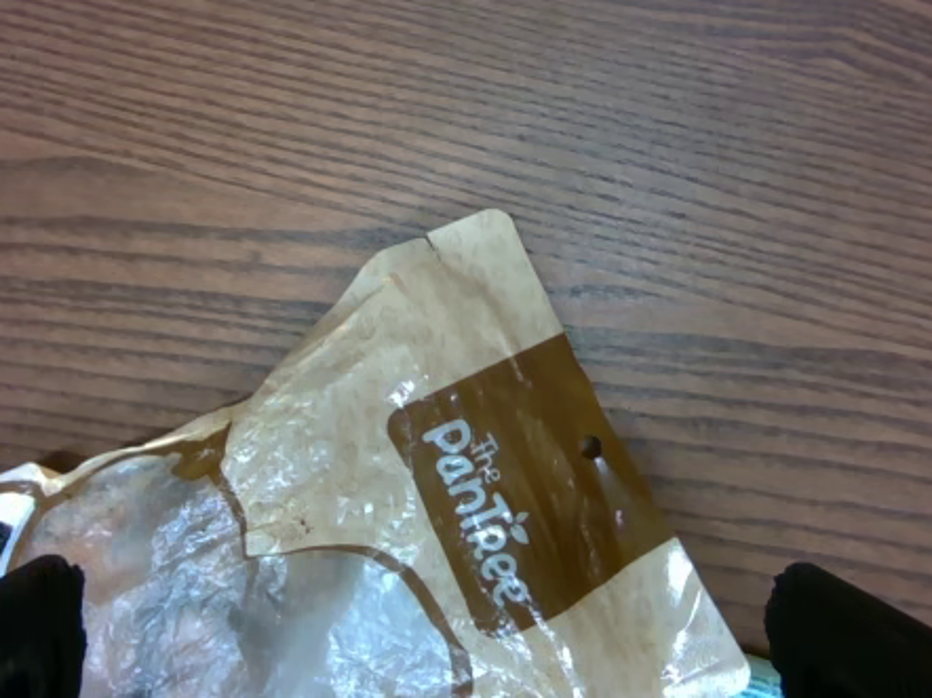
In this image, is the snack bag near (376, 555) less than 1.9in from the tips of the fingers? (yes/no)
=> No
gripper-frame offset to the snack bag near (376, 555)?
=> 0.8in left, then 2.5in down, then 3.2in forward
